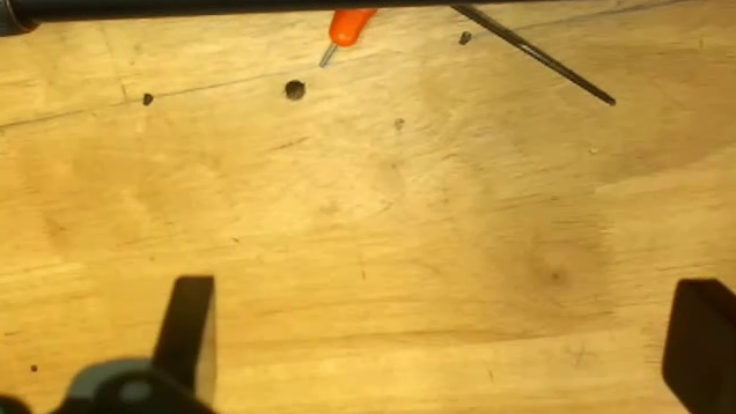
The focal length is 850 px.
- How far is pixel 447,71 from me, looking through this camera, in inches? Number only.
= 14.6
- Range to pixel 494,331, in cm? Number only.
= 42.3
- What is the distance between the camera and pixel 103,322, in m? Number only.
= 0.442
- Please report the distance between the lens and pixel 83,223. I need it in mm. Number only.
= 417
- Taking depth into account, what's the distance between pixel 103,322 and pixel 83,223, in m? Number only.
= 0.059
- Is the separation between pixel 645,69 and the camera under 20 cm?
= no
